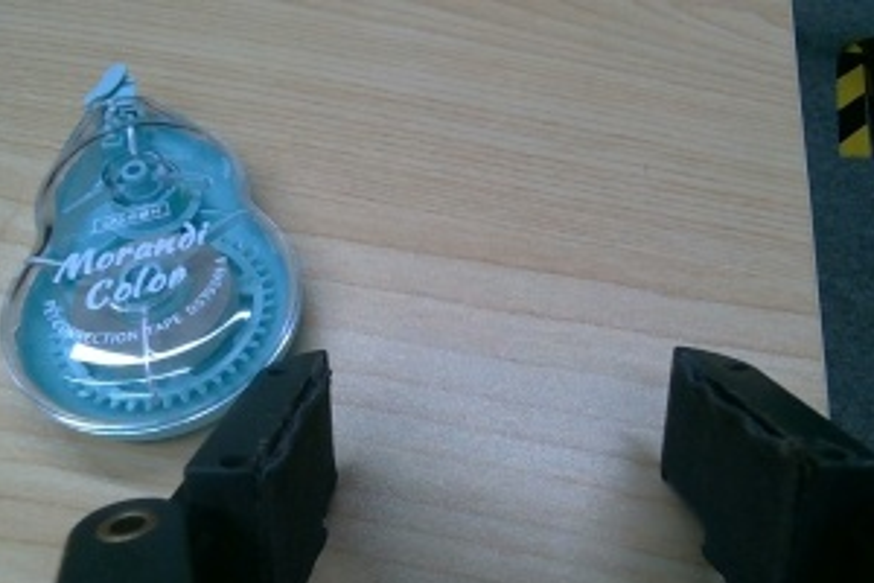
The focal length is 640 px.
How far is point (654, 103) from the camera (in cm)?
15.9
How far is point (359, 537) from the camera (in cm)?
10.4
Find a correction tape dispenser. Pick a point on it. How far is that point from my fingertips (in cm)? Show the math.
Where the fingertips would meet: pixel (494, 386), depth ≈ 11.2 cm
Correction tape dispenser: pixel (150, 298), depth ≈ 10.8 cm
Forward = object depth − fingertip depth = 10.8 − 11.2 = -0.4 cm
Right of the fingertips ≈ -5.9 cm
Down from the fingertips ≈ -1.5 cm
Straight-line distance = √(forward² + right² + down²) = √((-0.4)² + (-5.9)² + (-1.5)²) = 6.1 cm
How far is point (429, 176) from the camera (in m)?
0.146
